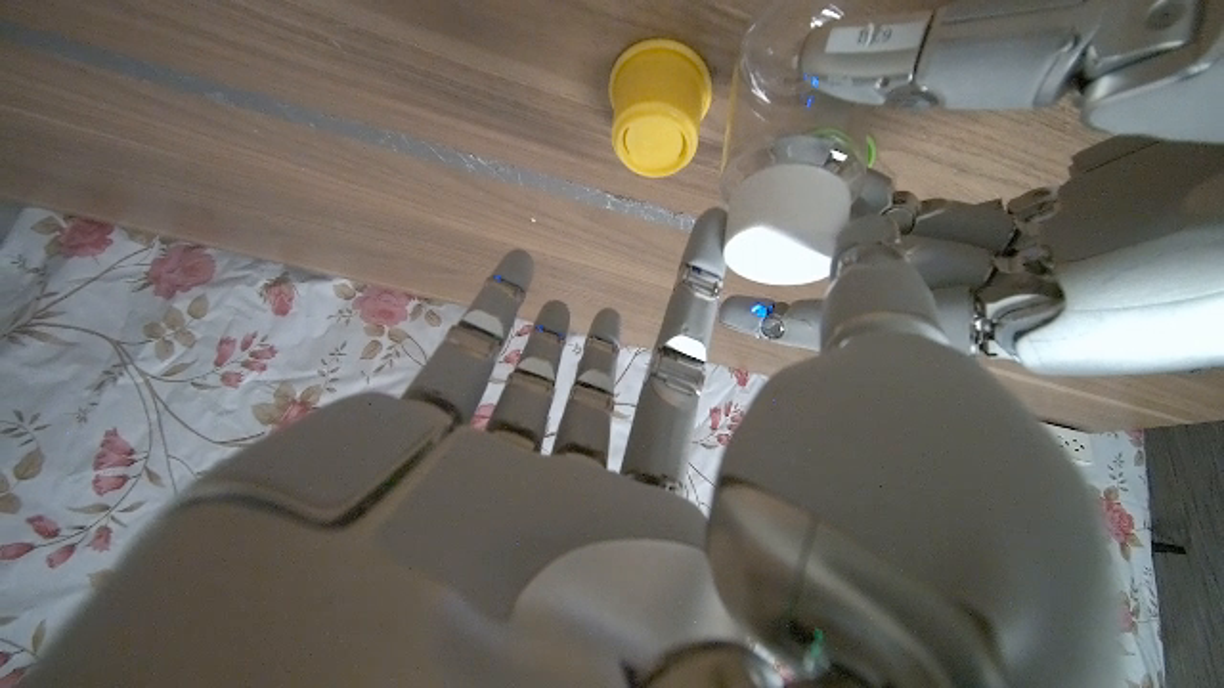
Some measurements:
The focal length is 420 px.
Relative to the camera, what is the 3D location of the yellow cup? Give three values in centimeters along the axes x forward, y left, z up.
(20.1, -1.8, 10.9)
